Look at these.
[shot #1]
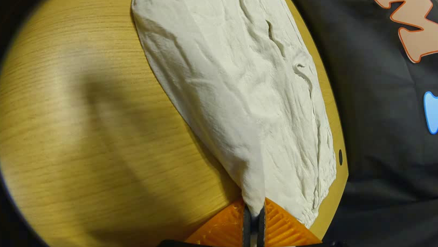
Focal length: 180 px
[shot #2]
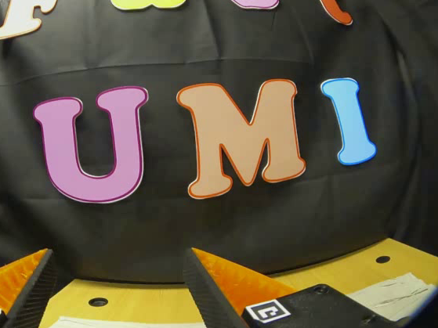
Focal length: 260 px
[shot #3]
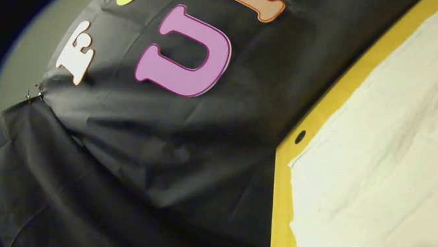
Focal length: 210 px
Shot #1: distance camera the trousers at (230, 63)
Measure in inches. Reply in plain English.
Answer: About 5.8 inches from the camera.
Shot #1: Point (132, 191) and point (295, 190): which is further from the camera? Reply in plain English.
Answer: Point (295, 190), it's more distant.
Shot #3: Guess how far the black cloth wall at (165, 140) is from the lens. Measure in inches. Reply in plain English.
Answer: The camera is 25.9 inches from the black cloth wall at (165, 140).
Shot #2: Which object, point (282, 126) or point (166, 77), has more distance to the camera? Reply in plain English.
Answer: Point (282, 126), by depth.
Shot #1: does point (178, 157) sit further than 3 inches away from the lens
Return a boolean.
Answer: true
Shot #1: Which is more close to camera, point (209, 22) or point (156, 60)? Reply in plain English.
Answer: Point (156, 60) sits closer.
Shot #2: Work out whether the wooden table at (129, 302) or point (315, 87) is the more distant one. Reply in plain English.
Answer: The farther one is point (315, 87).
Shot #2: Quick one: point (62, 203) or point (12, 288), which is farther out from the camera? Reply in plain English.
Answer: Point (62, 203), it's more distant.
